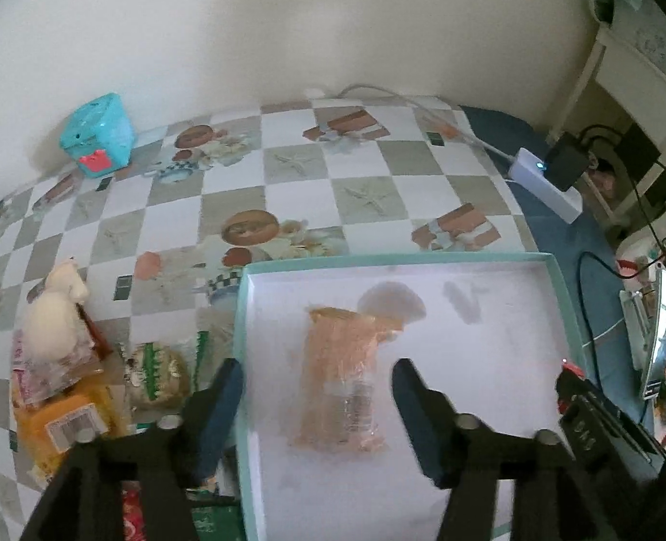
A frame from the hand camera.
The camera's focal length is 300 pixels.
[request] Give me the direct distance from the bench at (365, 193) to the shallow white tray at (554, 294). Use cm.
[reply] 21.8 cm
[request] Which one is closer to the lens, the bench at (365, 193) or the point at (234, 271), in this image?
[reply] The point at (234, 271)
[request] At what distance from the camera does the shallow white tray at (554, 294) appear in cm?
[reply] 23.6 cm
[request] How far is the point at (207, 493) away from the point at (384, 373) in cm?
[reply] 15.3 cm
[request] Quick one: depth of the point at (207, 493) in cm?
[reply] 14.2 cm
[request] Answer this for the image: the point at (210, 146) closer to the camera than the point at (384, 373)? Yes or no?
[reply] No
